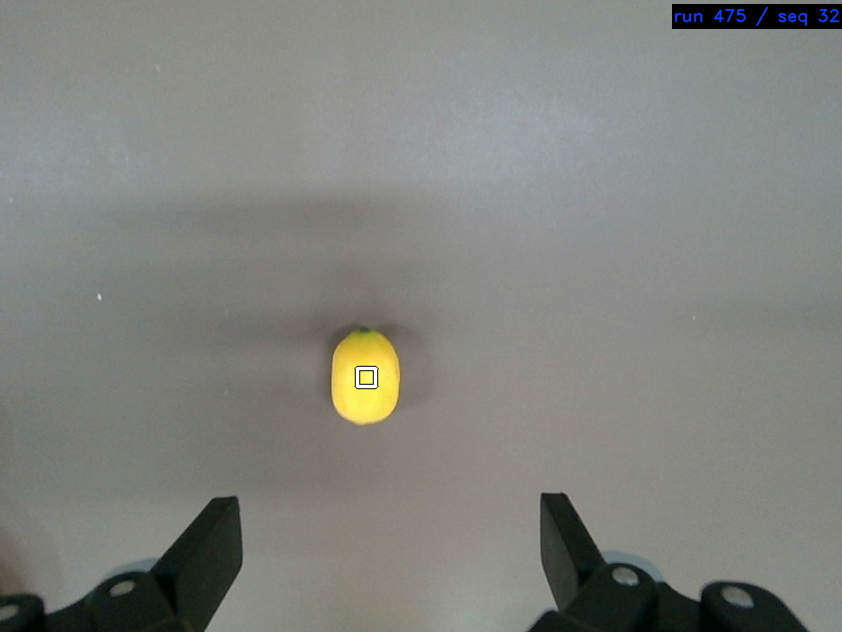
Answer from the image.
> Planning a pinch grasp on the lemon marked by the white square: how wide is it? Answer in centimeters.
6.0 cm
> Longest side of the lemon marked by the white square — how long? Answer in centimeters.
8.6 cm
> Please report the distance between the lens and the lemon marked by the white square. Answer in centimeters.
42.8 cm
